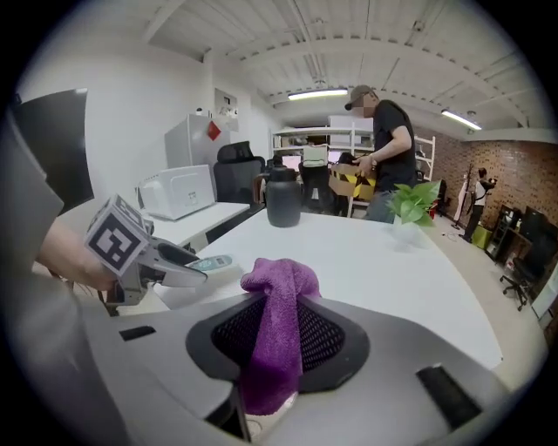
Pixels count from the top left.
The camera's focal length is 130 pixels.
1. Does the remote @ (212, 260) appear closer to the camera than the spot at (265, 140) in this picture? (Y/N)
Y
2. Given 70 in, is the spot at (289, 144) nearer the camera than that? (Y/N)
N
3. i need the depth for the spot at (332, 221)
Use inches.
The spot at (332, 221) sits about 21.2 in away.
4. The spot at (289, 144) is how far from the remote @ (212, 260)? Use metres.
Best guess: 3.602 m.
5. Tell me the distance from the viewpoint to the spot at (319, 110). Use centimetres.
Its depth is about 268.9 cm.
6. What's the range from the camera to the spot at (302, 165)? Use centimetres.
It's about 163.3 cm away.
